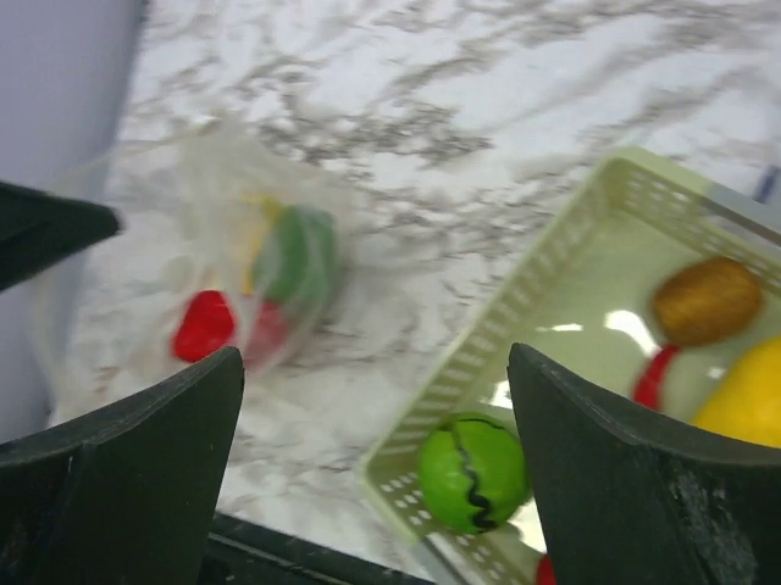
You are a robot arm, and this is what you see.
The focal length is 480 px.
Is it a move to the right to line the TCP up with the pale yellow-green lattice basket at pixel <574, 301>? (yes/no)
Yes

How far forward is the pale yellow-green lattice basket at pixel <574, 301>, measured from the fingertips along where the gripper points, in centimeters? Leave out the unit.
15.7

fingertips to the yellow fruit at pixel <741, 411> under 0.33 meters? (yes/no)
Yes

